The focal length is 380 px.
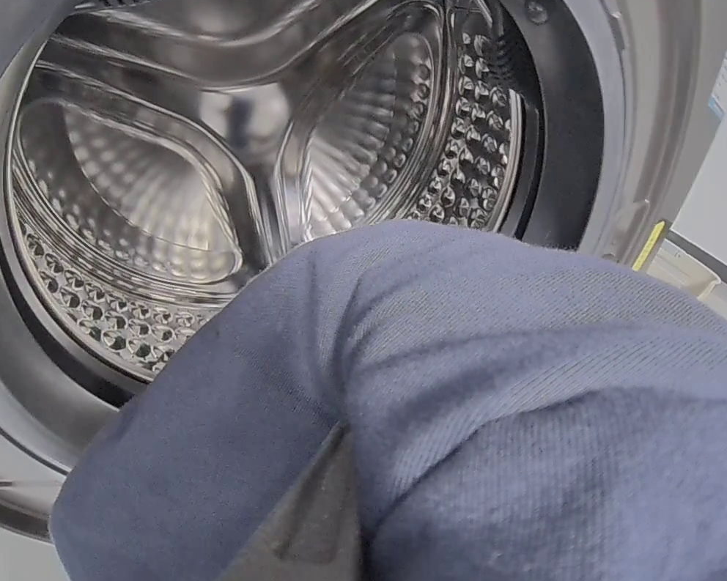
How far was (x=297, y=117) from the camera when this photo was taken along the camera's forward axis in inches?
13.93

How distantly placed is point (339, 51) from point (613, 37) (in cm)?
29.3

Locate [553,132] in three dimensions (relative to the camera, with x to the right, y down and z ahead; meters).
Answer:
(0.106, -0.085, 0.183)

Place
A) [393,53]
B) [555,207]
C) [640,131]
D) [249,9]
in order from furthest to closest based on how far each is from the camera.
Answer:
[393,53] → [249,9] → [555,207] → [640,131]

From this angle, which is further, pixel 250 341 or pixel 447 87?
pixel 447 87

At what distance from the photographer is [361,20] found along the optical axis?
12.90 inches

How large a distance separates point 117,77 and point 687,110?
1.468 feet

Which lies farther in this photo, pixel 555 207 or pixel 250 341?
pixel 555 207

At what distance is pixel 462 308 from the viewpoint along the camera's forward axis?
0.212 feet

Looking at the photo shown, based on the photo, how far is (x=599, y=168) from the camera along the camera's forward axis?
0.17 metres

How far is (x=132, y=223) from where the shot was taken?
376 mm

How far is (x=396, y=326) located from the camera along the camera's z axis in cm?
6.8

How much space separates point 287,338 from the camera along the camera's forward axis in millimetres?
88

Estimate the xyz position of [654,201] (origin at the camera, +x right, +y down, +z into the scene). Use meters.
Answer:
(0.206, -0.056, 0.220)

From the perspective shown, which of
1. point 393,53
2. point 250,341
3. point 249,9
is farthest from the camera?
point 393,53

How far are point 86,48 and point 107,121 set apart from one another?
71 millimetres

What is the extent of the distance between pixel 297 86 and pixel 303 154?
0.08m

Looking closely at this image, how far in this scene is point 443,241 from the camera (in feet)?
0.27

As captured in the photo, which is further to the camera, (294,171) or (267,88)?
(294,171)

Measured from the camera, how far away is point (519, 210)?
0.820 ft

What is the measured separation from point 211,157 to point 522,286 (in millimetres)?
367

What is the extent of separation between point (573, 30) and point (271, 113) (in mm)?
300

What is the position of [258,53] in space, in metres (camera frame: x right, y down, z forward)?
(-0.101, -0.215, 0.303)
